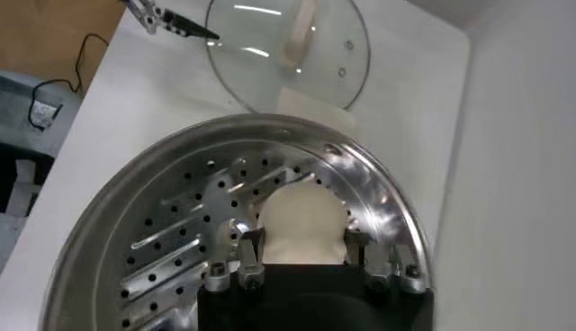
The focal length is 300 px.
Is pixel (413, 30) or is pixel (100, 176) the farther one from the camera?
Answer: Pixel (413, 30)
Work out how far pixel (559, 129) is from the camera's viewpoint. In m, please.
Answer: 0.387 metres
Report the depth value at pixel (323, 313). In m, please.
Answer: 0.126 metres
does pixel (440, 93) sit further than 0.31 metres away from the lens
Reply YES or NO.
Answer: YES
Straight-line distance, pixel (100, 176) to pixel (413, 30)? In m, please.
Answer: 0.579 metres
